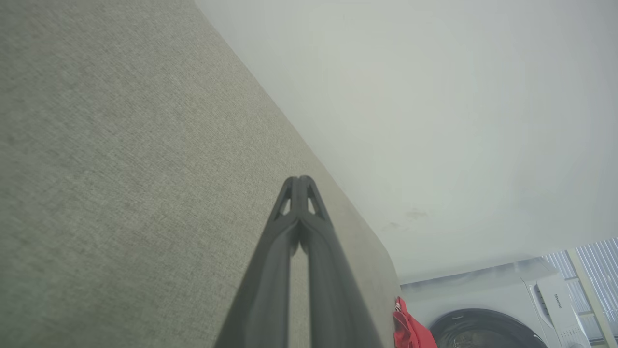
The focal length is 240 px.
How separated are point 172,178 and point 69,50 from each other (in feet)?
0.368

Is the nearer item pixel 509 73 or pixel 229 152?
pixel 229 152

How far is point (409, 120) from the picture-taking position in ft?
2.123

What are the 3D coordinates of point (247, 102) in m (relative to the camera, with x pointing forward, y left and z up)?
(0.335, 0.084, 0.088)

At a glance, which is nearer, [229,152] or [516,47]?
[229,152]

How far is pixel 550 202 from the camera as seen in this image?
2.575 ft

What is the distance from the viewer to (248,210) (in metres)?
0.243

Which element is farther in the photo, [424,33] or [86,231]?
[424,33]

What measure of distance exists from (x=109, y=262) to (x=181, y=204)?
0.059 m

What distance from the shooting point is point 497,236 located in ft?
2.992

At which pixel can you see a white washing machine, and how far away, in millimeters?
(507, 314), 841 millimeters

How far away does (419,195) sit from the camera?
2.660 feet

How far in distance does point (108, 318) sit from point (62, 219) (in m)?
0.060

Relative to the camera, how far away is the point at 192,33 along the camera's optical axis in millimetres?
295

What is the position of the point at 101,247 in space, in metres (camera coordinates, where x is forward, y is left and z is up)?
(0.134, 0.120, -0.048)

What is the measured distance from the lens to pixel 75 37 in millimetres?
165

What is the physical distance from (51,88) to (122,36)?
0.088 m

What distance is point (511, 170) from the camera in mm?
726
